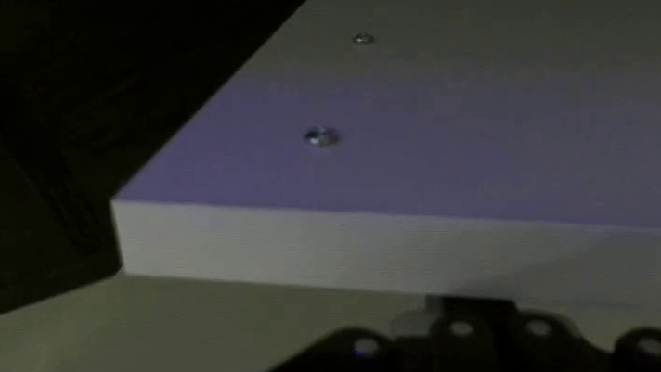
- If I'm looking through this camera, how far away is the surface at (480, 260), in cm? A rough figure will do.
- 13 centimetres.
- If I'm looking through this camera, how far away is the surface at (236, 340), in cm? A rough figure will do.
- 49 centimetres.
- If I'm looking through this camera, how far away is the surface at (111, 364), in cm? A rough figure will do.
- 54 centimetres.
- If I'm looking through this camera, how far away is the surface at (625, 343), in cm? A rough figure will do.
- 12 centimetres.
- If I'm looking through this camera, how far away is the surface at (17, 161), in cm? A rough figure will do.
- 117 centimetres.
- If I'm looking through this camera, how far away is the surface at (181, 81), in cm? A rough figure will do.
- 108 centimetres.
